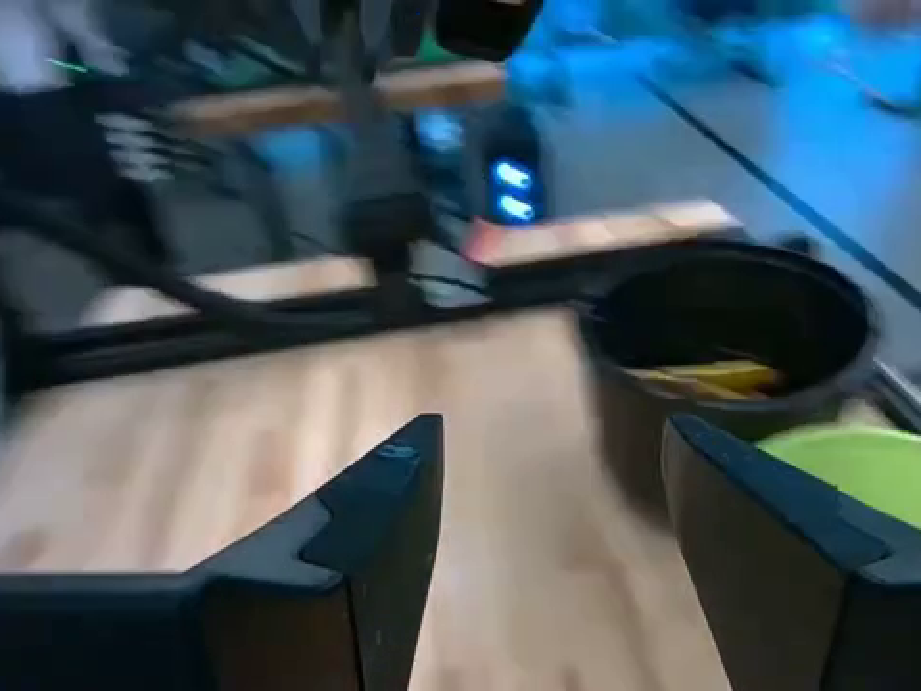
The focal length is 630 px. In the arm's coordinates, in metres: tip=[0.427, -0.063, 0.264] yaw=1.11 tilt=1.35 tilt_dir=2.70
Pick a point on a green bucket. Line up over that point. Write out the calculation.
Green bucket: pixel (910, 476)
Spot straight below the gripper: below the image
Gap right in the image ≈ 0.178 m
Gap up in the image ≈ 0.143 m
Image right, in the arm's axes = (cos(yaw), sin(yaw)) = (cos(1.11), sin(1.11)) = (0.445, 0.896)
Image up, in the arm's axes = (-sin(yaw), cos(yaw)) = (-0.896, 0.445)
Move = gap right × image right + gap up × image up = 0.178 × (0.445, 0.896) + 0.143 × (-0.896, 0.445) = (-0.049, 0.223) m
New position = tip + move = (0.427, -0.063) + (-0.049, 0.223) = (0.378, 0.160) m
Length of the move = √((-0.049)² + 0.223²) = 0.228 m
Lined up already (within 0.02 m)? 0.228 ≥ 0.02, so no
